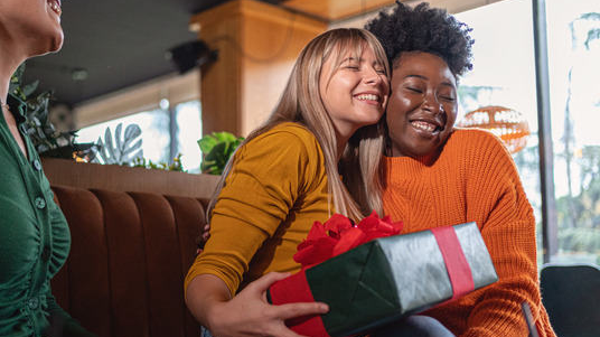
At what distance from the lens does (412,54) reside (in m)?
1.68

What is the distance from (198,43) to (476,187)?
5002 millimetres

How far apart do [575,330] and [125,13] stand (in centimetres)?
482

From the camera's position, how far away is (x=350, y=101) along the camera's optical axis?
150 cm

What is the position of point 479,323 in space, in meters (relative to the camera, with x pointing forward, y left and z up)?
(1.39, -0.36, -0.31)

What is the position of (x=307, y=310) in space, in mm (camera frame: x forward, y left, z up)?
(948, -10, -199)

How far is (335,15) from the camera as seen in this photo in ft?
21.3

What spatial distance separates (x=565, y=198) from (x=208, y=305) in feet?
15.2

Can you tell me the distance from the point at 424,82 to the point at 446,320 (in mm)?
559

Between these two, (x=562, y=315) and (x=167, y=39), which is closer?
(x=562, y=315)

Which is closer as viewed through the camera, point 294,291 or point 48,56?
point 294,291

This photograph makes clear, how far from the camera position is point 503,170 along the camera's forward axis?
159 centimetres

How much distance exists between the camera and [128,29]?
6841mm

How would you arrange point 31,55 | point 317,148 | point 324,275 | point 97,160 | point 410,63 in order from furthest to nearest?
point 97,160 → point 410,63 → point 317,148 → point 31,55 → point 324,275

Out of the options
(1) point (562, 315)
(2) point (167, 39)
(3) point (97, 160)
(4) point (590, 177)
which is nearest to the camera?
(3) point (97, 160)

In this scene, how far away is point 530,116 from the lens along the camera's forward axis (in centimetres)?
532

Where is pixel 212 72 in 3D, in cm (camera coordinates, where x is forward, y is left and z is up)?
(632, 84, 92)

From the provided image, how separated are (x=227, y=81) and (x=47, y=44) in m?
5.09

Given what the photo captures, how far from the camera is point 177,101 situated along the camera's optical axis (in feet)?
28.3

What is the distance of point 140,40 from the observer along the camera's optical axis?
722 cm

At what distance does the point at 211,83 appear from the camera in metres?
6.37

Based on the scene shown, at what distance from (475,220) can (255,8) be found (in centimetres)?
489

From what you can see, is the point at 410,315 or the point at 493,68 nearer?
the point at 410,315
